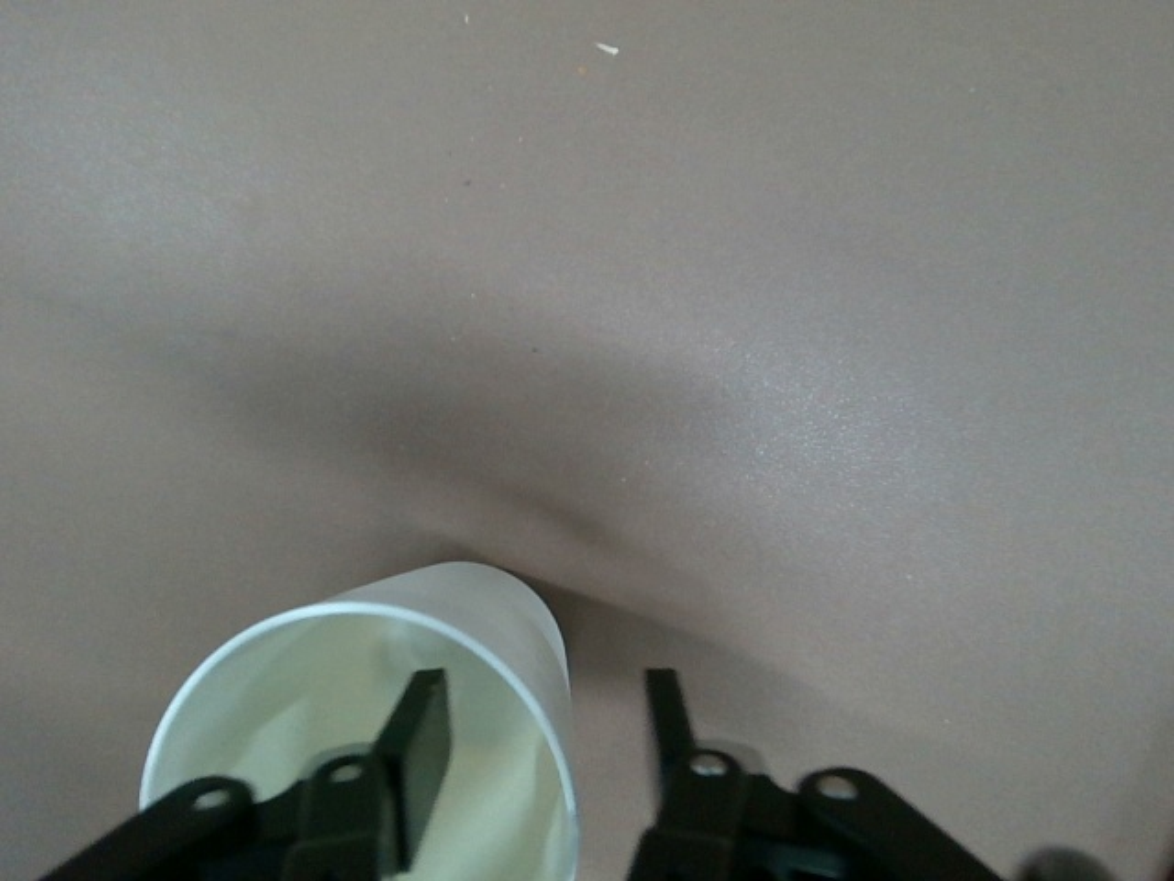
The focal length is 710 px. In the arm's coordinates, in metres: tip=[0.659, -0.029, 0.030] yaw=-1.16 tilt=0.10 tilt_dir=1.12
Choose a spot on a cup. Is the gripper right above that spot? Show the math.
Cup: pixel (307, 683)
Going straight down, the gripper lands at: (555, 668)
Gap right in the picture ≈ -0.057 m
Gap up in the picture ≈ 0.003 m
Picture right, in the arm's axes = (cos(yaw), sin(yaw)) = (cos(-1.16), sin(-1.16)) = (0.399, -0.917)
Picture up, in the arm's axes = (-sin(yaw), cos(yaw)) = (0.917, 0.399)
Move = gap right × picture right + gap up × picture up = -0.057 × (0.399, -0.917) + 0.003 × (0.917, 0.399) = (-0.020, 0.053) m
Goal = tip + move = (0.659, -0.029) + (-0.020, 0.053) = (0.639, 0.024) m
Distance to move = √((-0.020)² + 0.053²) = 0.057 m
Lined up (within 0.02 m)? 0.057 ≥ 0.02, so no
